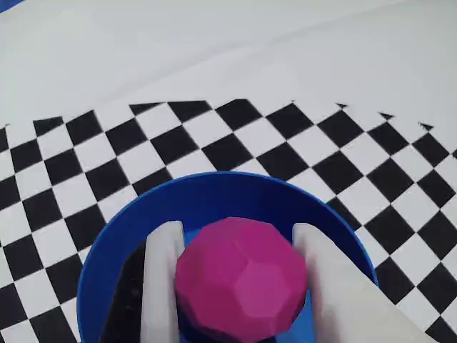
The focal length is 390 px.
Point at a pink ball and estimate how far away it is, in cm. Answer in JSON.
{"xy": [240, 281], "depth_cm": 8.3}
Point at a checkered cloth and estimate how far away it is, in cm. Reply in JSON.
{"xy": [383, 168], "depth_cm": 19.5}
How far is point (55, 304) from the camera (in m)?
0.142
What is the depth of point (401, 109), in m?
0.221
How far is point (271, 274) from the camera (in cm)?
8.6
